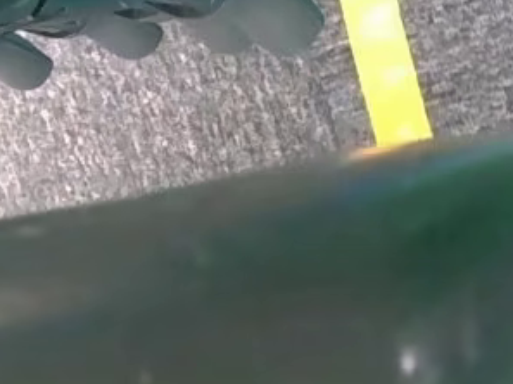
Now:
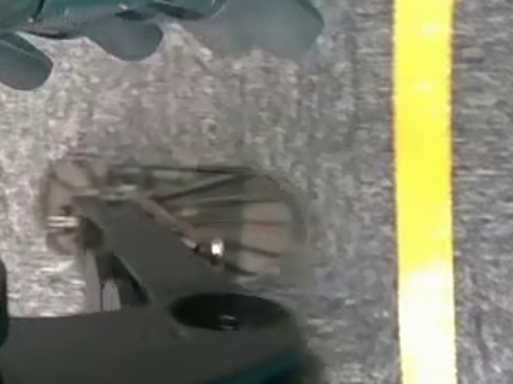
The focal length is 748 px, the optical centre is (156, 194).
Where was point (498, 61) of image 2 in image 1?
[469, 89]
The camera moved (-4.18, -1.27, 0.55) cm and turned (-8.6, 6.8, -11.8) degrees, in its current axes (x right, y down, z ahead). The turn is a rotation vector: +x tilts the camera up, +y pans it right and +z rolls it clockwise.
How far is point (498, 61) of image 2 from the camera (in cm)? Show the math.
Same point in image 1: (469, 89)
Lens distortion: small
Without the rotation = (469, 89) rotated by (8.6, -6.8, 11.8) degrees = (402, 36)
Disparity in x = 402 - 498 = -96 px
Pixels from centre = 402 - 156 = 246 px
Depth = (focal length · move right - pixels from centre · move ahead) / disparity = (748 · (-4.18) - 246 · 0.55) / (-96) = (-3126.64 - 135.3) / (-96) = -3261.94 / (-96) = 34.0 cm
